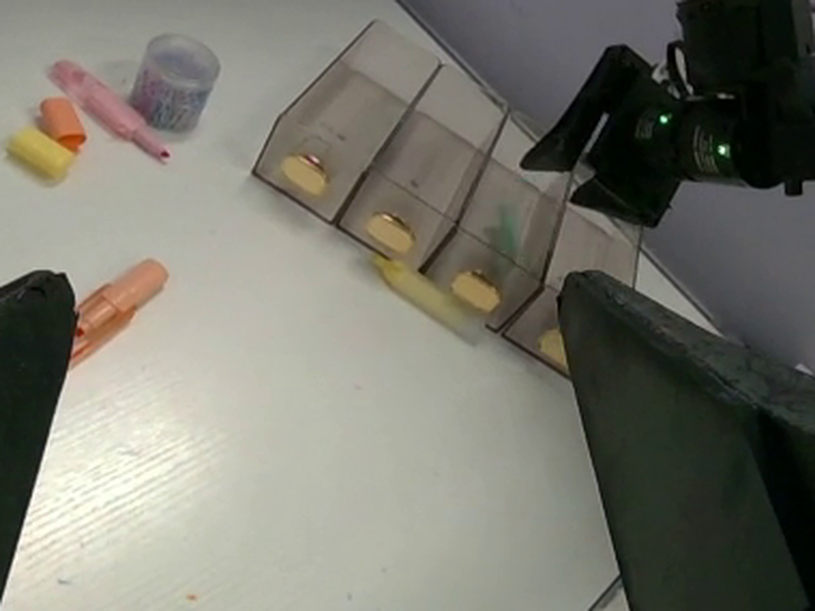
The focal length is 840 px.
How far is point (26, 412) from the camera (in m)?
0.130
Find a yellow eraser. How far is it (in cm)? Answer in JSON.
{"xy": [33, 148], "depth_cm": 56.6}
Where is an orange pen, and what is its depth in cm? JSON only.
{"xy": [110, 309], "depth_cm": 51.1}
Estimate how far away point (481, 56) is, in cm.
99.1
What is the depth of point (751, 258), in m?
0.820
